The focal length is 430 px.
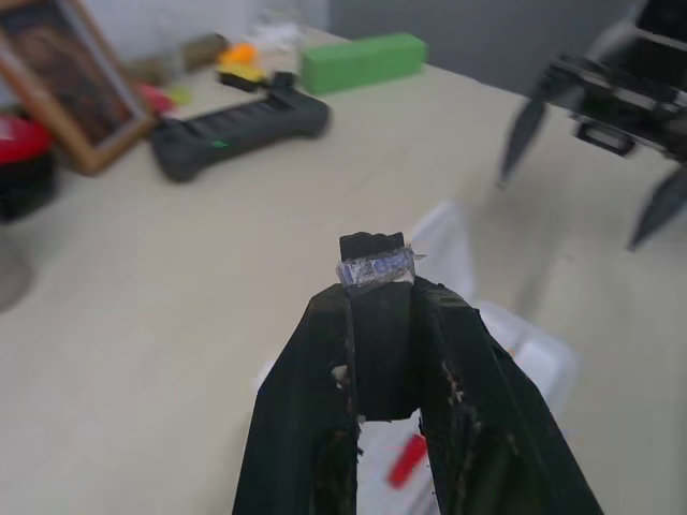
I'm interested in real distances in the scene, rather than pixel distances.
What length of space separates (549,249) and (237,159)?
1.151ft

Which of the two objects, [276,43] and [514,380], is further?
[276,43]

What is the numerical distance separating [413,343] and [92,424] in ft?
0.917

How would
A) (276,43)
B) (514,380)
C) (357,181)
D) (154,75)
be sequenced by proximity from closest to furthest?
1. (514,380)
2. (357,181)
3. (154,75)
4. (276,43)

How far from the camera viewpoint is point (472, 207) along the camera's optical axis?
0.445 meters

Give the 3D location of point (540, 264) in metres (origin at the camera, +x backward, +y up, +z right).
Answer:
(-0.392, -0.004, 0.182)

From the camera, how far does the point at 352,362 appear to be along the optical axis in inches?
2.69

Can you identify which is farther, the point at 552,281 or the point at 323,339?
the point at 552,281

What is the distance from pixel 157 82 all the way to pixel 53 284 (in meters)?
0.361

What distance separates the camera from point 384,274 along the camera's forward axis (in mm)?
87

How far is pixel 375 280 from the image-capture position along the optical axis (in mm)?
86

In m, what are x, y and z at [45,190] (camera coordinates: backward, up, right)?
(-0.422, 0.070, -0.298)

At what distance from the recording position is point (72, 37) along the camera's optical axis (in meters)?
0.452

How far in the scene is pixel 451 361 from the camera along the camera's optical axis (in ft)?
0.219

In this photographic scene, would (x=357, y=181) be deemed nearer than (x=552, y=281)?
No

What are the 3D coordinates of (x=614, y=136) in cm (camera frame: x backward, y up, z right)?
(-24.1, 7.1, 15.5)

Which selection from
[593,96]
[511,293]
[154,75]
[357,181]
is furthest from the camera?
[154,75]

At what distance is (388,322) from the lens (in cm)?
8.5

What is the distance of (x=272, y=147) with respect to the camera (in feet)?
1.699

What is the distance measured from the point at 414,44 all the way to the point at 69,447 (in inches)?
25.50

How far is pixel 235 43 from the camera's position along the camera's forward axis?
73.7 centimetres

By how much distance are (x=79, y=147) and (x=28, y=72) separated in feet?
0.258

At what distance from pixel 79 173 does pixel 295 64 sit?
381mm
